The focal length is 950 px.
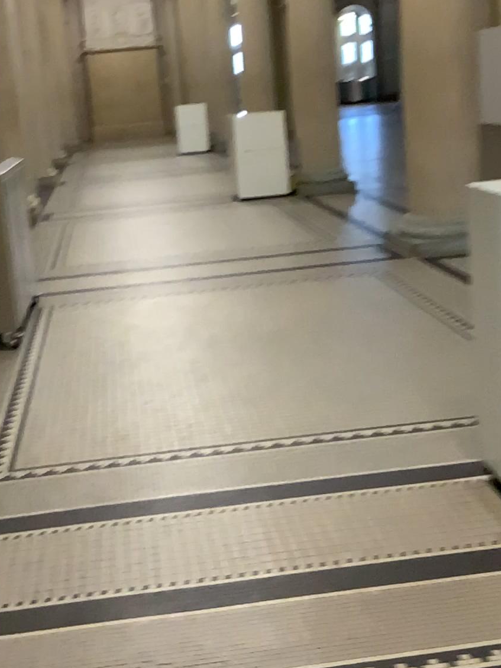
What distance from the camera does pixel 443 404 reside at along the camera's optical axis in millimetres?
4002

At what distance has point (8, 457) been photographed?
3.74 meters

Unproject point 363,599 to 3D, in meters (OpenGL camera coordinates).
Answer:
(0.29, -0.69, -2.57)

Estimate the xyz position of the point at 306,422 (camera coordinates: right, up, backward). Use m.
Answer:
(0.22, -0.35, -3.92)

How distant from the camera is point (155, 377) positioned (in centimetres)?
457

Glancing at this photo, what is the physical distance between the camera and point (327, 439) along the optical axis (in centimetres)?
373

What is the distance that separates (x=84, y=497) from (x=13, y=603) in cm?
69

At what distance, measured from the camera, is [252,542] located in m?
2.98

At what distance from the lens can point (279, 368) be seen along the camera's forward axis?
15.0 feet

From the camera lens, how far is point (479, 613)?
8.20 feet

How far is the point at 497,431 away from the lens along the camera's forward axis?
3309 mm

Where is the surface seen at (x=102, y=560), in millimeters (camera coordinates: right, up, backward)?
(-451, -681, -2922)

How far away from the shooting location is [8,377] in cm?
472
